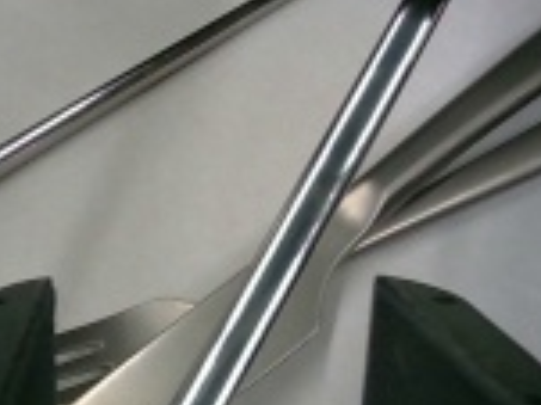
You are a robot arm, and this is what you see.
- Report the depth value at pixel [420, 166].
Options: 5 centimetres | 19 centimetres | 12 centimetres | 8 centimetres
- 19 centimetres
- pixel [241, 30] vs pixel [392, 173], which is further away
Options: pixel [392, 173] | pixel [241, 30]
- pixel [241, 30]
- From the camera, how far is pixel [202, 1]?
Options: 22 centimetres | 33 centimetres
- 22 centimetres
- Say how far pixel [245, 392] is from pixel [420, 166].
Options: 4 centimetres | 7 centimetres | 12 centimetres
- 7 centimetres
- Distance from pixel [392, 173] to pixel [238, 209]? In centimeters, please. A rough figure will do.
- 4 centimetres
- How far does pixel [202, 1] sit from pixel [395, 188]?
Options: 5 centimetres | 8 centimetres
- 8 centimetres
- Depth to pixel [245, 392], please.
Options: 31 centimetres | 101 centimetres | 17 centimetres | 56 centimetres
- 17 centimetres
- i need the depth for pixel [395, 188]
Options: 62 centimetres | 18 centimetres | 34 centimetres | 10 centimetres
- 18 centimetres
